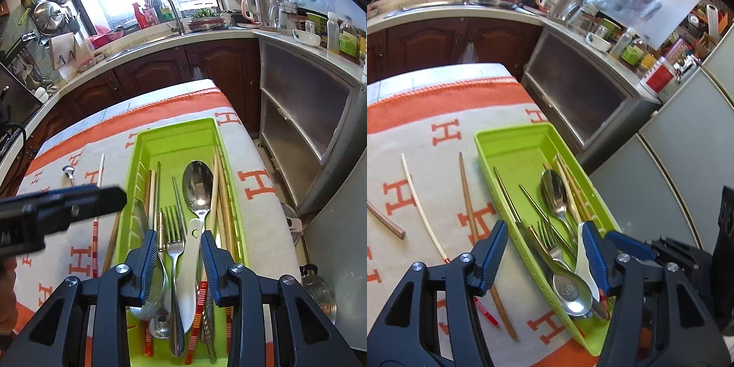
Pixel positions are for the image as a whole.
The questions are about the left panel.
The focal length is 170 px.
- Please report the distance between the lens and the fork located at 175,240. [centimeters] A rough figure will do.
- Close to 18 centimeters.
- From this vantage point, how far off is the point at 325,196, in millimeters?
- The depth is 548 millimeters.
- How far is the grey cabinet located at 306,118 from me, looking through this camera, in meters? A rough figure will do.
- Close to 0.47 meters.
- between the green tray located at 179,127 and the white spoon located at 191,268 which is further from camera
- That would be the green tray.
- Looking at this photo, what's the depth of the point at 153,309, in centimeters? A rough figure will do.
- I'd say 12 centimeters.
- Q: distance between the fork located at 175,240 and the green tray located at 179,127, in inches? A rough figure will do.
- Best guess: 6 inches.
